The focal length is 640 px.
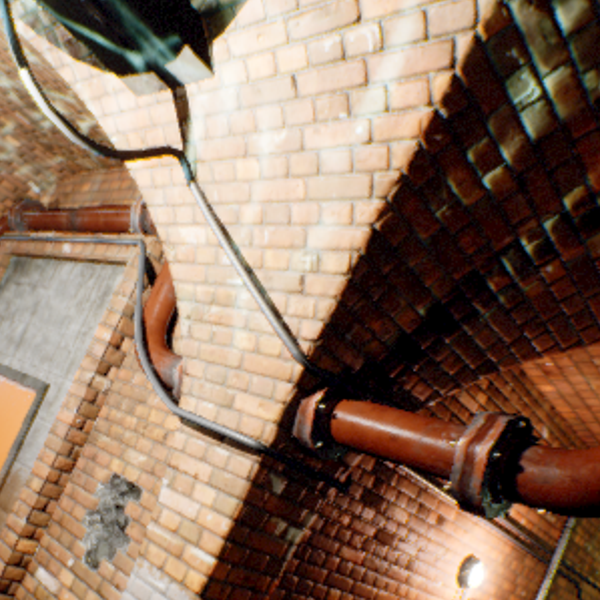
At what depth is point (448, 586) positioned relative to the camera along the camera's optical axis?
4876 millimetres

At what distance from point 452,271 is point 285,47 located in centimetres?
109

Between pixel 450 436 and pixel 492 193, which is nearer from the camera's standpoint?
pixel 450 436

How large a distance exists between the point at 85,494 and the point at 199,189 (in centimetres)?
200

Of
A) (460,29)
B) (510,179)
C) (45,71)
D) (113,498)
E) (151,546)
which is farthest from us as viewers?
(45,71)

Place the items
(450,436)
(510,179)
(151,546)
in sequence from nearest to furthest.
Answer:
(450,436) < (510,179) < (151,546)

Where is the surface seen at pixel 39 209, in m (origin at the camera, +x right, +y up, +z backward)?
(-2.41, 0.82, -5.79)

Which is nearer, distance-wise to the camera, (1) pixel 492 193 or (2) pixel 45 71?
(1) pixel 492 193

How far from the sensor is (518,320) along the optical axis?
3219 mm

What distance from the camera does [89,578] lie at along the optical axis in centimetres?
333

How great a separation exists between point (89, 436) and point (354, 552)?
6.03 feet

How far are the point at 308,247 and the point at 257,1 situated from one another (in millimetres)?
901

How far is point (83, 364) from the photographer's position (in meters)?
4.08

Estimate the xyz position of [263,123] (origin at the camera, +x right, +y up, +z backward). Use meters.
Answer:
(-0.17, 0.68, -2.76)

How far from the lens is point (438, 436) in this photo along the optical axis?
2456 millimetres

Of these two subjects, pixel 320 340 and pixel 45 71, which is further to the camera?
pixel 45 71

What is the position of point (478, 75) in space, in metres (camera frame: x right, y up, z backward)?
(0.51, 0.65, -2.25)

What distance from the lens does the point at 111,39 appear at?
2.85 meters

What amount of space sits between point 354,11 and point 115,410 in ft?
8.60

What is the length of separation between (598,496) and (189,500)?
1.67 meters

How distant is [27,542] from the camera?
3.66m

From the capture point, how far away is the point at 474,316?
10.1 feet

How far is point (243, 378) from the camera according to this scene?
9.63 ft
